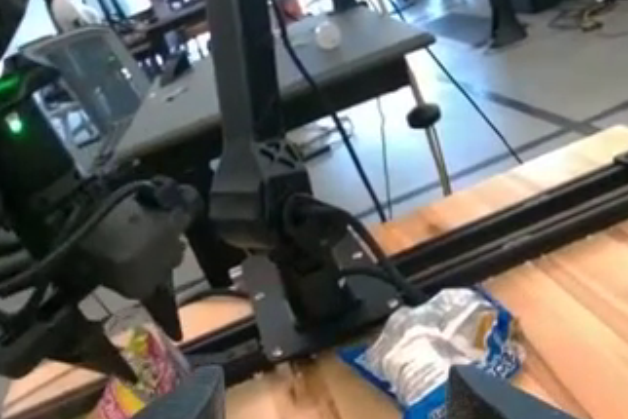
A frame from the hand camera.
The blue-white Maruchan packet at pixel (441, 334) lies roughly 37.3 cm from the fingertips.
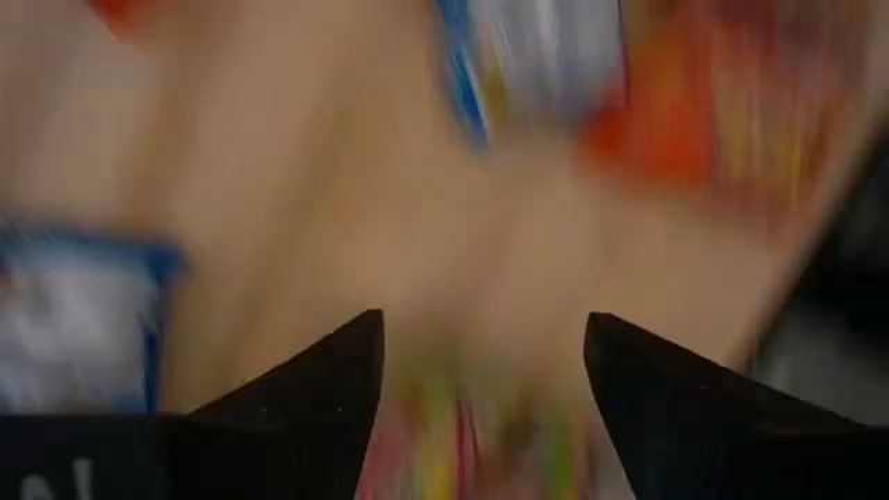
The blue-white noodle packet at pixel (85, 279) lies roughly 23.5 cm from the fingertips.
